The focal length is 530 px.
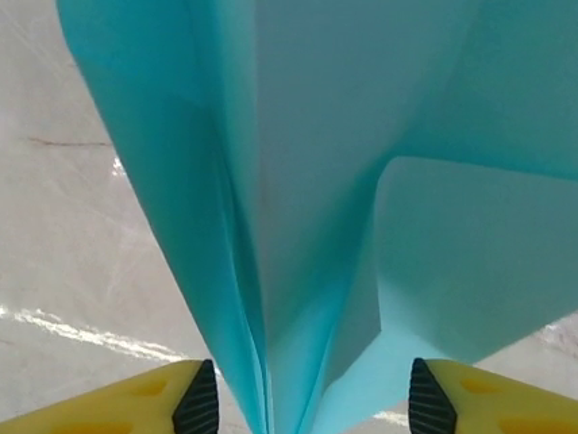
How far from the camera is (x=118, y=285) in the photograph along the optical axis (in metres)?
0.132

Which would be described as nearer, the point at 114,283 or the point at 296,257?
the point at 296,257

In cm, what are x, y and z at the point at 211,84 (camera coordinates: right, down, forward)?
(-1.5, -2.5, 10.1)

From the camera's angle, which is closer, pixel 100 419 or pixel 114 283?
pixel 100 419

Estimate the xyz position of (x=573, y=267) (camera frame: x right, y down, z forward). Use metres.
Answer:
(0.056, 0.010, 0.103)

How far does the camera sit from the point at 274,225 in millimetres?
105

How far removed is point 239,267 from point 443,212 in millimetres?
44

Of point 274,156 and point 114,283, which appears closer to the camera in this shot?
point 274,156

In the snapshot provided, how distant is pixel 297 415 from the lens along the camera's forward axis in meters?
0.127

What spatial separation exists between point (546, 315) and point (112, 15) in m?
0.104

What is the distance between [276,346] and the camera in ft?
0.386

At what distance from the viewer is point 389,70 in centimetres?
9.3

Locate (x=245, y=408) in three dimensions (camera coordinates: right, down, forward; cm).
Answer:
(-1.0, 4.6, 13.1)

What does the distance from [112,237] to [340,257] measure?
5.5cm

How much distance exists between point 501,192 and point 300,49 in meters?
0.046

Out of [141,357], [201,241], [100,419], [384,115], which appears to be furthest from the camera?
[141,357]

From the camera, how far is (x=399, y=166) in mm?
100

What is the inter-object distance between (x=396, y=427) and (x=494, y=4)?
0.099 metres

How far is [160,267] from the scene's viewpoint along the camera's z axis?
12.7 cm

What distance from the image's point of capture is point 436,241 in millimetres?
104

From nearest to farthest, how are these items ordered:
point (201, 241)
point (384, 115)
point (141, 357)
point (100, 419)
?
point (100, 419) < point (384, 115) < point (201, 241) < point (141, 357)

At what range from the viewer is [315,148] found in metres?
0.099
